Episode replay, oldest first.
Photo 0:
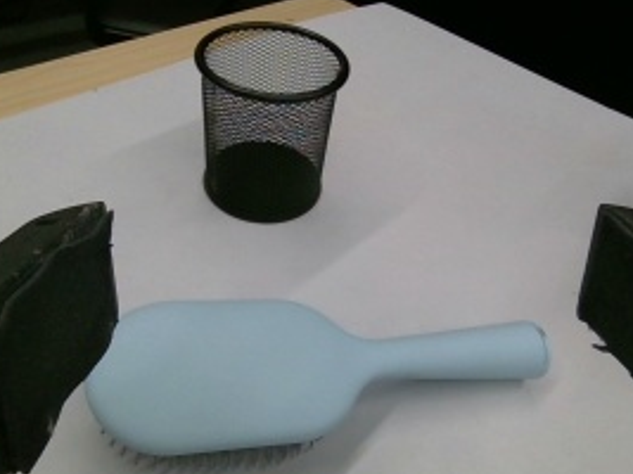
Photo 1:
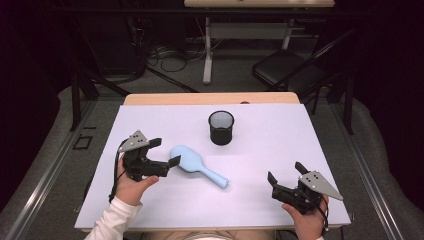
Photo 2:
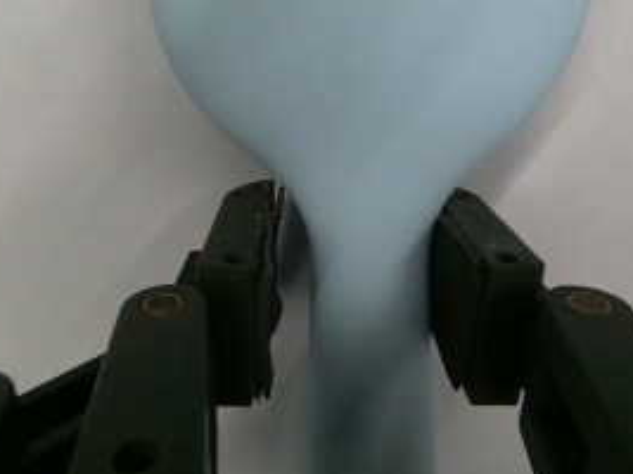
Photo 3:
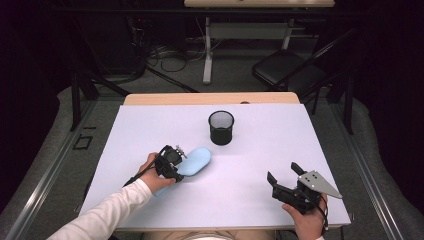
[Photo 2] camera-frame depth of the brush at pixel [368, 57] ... 72 millimetres
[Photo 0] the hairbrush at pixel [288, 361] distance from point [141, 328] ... 66 millimetres
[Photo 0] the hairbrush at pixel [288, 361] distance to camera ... 230 millimetres
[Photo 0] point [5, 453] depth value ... 68 millimetres
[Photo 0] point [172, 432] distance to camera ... 200 millimetres
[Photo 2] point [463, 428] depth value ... 118 millimetres
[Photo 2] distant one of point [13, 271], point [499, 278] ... point [13, 271]
